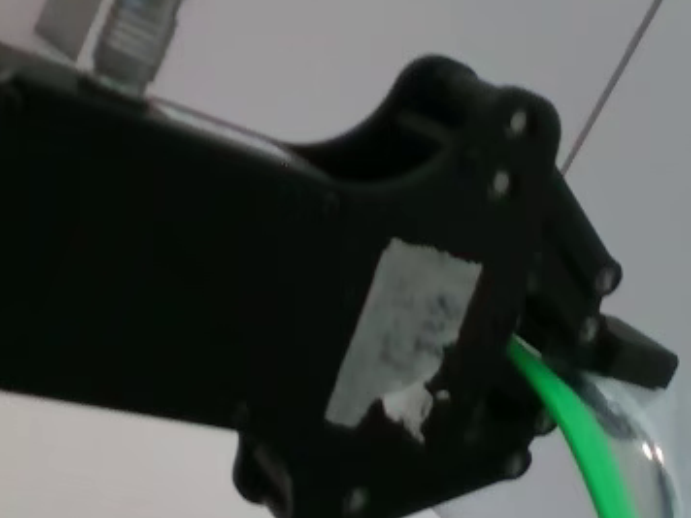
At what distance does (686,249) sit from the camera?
487 millimetres

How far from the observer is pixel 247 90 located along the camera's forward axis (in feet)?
2.392

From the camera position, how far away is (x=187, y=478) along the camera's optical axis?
0.449m

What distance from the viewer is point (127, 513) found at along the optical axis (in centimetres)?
40.6

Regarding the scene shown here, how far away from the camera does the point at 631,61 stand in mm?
521

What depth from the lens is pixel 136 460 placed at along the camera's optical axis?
1.456 ft

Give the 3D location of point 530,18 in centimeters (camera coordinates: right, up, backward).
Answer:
(8.9, 11.5, -56.4)

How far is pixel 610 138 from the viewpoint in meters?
0.523

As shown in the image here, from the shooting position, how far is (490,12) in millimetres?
584

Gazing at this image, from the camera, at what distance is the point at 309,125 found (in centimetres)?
68.1
